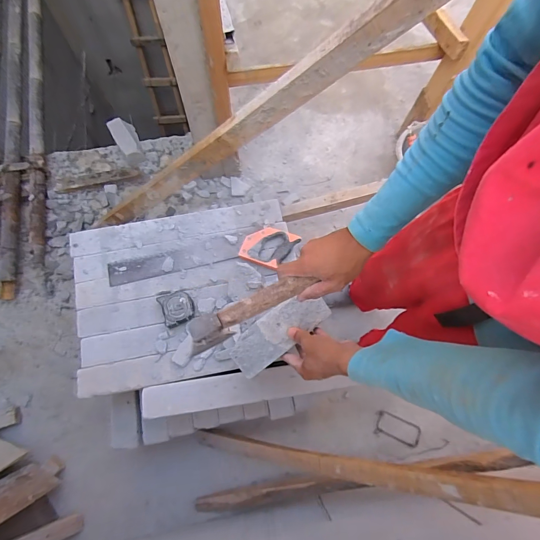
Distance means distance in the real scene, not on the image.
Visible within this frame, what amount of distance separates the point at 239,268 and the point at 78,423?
79.8cm

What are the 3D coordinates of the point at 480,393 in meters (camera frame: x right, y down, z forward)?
(0.198, 0.116, 0.311)

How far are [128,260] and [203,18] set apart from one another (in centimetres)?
63.2

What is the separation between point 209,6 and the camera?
31.21 inches

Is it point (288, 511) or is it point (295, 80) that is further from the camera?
point (288, 511)

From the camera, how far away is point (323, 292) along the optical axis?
0.476 m

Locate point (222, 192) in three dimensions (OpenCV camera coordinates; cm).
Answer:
(-19.6, -32.0, 137.0)

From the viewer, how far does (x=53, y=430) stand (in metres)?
1.082

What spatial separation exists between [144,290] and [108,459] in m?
0.575

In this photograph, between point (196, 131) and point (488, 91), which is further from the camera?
point (196, 131)

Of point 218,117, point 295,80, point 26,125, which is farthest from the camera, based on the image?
point 26,125

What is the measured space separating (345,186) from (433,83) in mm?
469

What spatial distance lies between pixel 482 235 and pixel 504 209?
20mm

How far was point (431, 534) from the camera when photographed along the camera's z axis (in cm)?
71.6

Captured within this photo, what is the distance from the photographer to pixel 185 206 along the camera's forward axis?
1.355 m

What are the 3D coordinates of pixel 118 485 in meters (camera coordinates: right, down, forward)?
(-0.453, 0.644, 0.992)

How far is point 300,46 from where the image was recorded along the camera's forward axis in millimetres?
1626

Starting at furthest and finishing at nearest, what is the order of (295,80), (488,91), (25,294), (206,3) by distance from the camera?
1. (25,294)
2. (206,3)
3. (295,80)
4. (488,91)

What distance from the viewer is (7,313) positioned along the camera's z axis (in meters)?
1.172

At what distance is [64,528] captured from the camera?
3.153ft

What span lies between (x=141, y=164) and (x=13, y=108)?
0.537m

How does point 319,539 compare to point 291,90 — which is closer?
point 291,90

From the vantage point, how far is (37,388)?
1108mm
